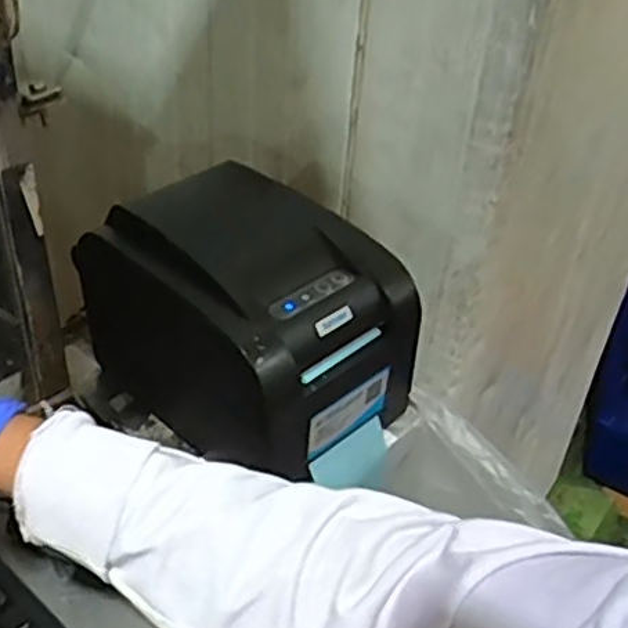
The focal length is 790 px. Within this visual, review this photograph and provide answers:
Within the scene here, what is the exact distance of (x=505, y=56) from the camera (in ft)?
1.94

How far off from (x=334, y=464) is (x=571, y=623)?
26.8cm

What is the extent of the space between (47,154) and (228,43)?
346 millimetres

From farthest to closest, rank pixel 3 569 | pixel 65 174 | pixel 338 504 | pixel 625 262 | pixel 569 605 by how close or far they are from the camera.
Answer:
1. pixel 625 262
2. pixel 65 174
3. pixel 3 569
4. pixel 338 504
5. pixel 569 605

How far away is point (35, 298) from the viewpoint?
1.730ft

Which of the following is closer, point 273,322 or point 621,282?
point 273,322

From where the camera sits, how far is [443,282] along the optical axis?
70.3 centimetres

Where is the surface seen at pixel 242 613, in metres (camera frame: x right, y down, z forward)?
(-0.033, 0.140, 0.365)

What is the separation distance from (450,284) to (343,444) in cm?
20.9

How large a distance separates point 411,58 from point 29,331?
1.173ft

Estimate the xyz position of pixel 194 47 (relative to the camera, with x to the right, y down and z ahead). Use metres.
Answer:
(-0.116, -0.257, 0.752)

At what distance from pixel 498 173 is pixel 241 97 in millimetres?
256

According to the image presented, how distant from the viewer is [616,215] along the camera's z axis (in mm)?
1236

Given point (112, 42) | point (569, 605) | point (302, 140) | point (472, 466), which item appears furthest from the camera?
point (112, 42)

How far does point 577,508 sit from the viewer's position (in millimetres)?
1628

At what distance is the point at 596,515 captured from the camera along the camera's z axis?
5.461 ft

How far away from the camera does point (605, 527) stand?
1696 millimetres

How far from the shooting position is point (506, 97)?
1.988 feet

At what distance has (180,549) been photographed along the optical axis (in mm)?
369

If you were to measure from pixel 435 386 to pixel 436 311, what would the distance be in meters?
0.09

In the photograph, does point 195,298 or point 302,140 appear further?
point 302,140

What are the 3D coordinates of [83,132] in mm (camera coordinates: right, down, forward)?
(-274, -217, 916)

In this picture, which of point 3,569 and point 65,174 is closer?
point 3,569
